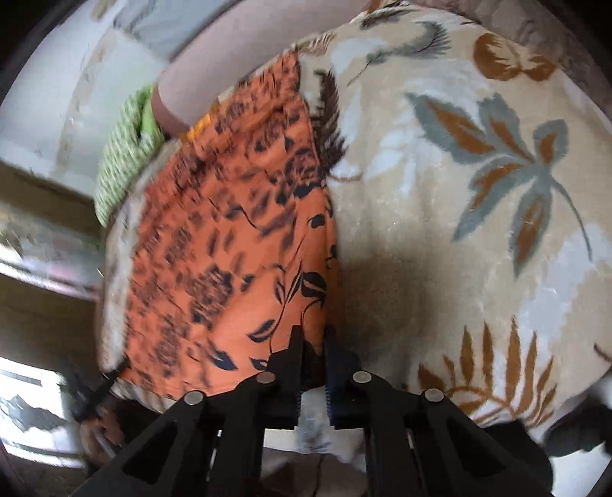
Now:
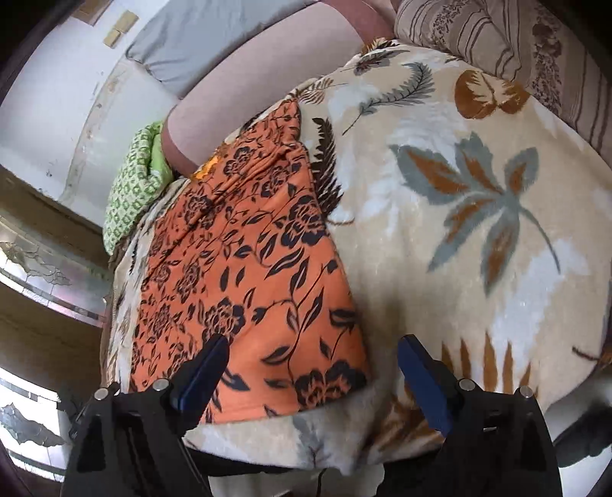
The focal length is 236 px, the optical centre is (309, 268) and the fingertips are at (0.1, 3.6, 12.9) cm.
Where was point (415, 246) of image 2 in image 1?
[436, 209]
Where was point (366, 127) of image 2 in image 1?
[376, 75]
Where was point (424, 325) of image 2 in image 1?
[445, 304]
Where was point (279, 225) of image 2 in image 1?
[272, 181]
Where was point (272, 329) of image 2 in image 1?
[259, 299]
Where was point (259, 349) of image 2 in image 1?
[245, 322]
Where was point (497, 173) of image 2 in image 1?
[526, 139]
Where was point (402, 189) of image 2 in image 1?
[420, 142]
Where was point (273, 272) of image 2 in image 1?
[264, 234]
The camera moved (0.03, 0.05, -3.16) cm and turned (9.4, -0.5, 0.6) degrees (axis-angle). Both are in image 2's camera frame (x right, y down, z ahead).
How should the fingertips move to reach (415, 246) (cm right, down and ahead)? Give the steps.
Match in image 1: (436, 209)
Lens distortion: too large to triangulate
Estimated depth ≈ 16.4 cm
Right of the camera ≈ 7.9 cm
Down from the camera ≈ -1.7 cm
From the fingertips = (right, down, depth) − fingertips = (7.9, -1.7, 16.4) − (0.1, 3.6, 12.9) = (7.8, -5.3, 3.5) cm
Would closing now pinch that exact spot? no
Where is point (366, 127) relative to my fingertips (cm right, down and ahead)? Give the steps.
Match in image 1: (376, 75)
Lens distortion: too large to triangulate
Estimated depth ≈ 24.7 cm
Right of the camera ≈ 7.0 cm
Down from the camera ≈ -17.4 cm
From the fingertips = (right, down, depth) − fingertips = (7.0, -17.4, 24.7) − (0.1, 3.6, 12.9) = (6.9, -21.0, 11.8) cm
Would closing now pinch that exact spot? no
